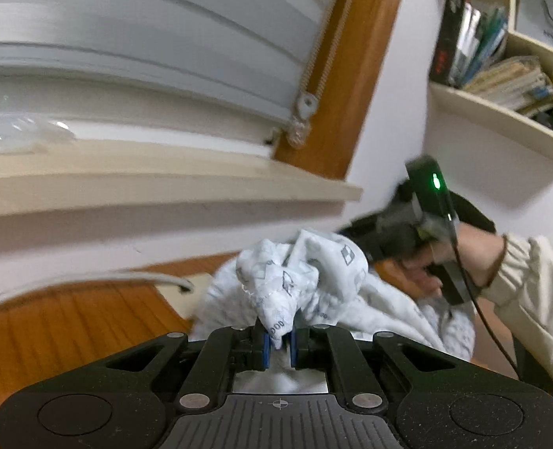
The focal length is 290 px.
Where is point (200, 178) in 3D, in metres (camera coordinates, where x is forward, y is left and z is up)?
(0.250, 0.066, 0.041)

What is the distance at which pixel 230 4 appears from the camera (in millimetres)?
284

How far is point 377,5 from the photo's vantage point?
1.197ft

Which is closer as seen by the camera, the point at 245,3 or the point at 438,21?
the point at 245,3

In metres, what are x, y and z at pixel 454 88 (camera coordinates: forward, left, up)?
(0.646, -0.492, 0.387)

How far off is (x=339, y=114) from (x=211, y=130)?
0.197 metres

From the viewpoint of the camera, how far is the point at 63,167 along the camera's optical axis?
0.541 ft

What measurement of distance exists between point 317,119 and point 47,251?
408 mm

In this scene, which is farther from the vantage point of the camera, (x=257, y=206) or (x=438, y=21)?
(x=438, y=21)

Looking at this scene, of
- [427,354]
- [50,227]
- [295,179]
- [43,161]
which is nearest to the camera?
[427,354]

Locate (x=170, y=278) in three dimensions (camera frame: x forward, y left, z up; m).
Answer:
(0.269, 0.103, -0.052)

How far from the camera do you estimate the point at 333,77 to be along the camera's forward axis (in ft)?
1.382

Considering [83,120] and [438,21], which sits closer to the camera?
[83,120]

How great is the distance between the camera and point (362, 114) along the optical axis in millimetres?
455

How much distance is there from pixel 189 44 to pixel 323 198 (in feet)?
0.929

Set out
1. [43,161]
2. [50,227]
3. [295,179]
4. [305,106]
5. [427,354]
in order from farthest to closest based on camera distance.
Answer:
[305,106] → [295,179] → [50,227] → [43,161] → [427,354]

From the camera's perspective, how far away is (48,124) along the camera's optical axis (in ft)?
0.611

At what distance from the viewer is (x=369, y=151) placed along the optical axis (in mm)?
576

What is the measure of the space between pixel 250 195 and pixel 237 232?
0.282 feet

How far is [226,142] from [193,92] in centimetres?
12.2

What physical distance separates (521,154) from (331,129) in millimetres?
772

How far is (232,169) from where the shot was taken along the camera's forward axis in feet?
1.002

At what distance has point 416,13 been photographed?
1.591 feet
